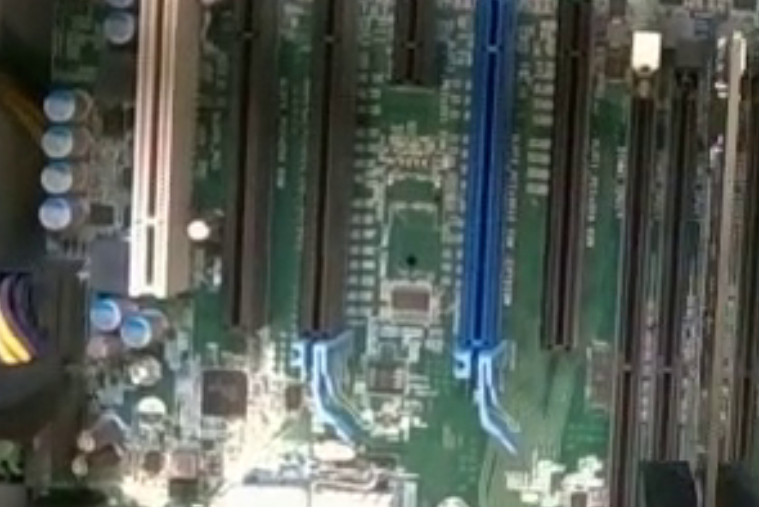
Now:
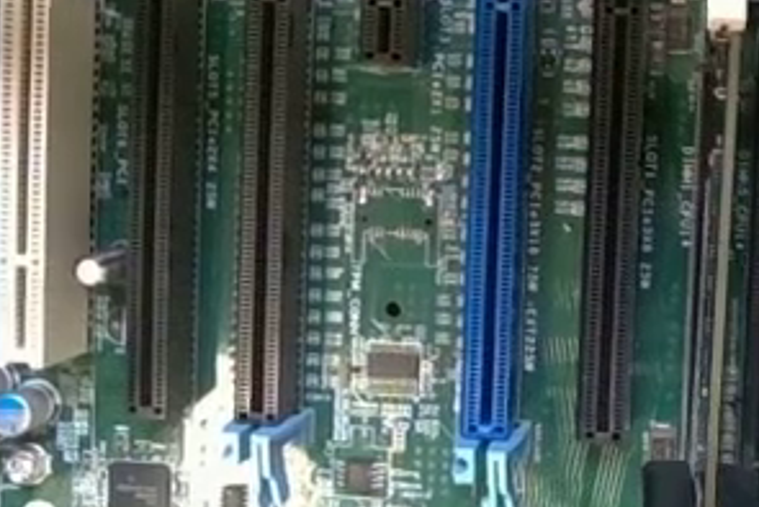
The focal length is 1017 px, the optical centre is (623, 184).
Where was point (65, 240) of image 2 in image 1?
[180, 208]
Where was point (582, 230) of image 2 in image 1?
[546, 204]
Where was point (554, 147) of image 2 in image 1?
[527, 147]
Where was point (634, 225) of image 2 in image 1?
[583, 201]
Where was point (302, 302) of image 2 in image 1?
[345, 254]
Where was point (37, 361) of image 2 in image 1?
[161, 293]
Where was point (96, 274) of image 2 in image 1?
[203, 231]
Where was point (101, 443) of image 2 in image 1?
[197, 356]
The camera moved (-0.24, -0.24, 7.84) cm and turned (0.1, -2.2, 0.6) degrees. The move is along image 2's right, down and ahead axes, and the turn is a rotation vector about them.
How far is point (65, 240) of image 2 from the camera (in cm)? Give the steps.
Match in image 1: (180, 208)
Lens distortion: small
Without the rotation = (180, 208) rotated by (-0.1, 2.2, -0.6) degrees = (226, 214)
Parallax in x = 226 - 65 = 161 px
Pixels from centre = 226 - 623 = -397 px
Depth = (focal length · move right - pixels from centre · move ahead) / parallax = (1017 · (-0.24) - (-397) · 7.84) / 161 = (-244.08 - (-3112.48)) / 161 = 2868.4 / 161 = 17.8 cm
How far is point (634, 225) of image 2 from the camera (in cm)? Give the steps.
Match in image 1: (583, 201)
Lens distortion: small
Without the rotation = (583, 201) rotated by (-0.1, 2.2, -0.6) degrees = (622, 203)
Parallax in y = 203 - 225 = -22 px
Pixels from centre = 203 - 184 = 19 px
Depth = (focal length · move down - pixels from centre · move ahead) / parallax = (1017 · (-0.24) - 19 · 7.84) / (-22) = (-244.08 - 148.96) / (-22) = -393.04 / (-22) = 17.9 cm
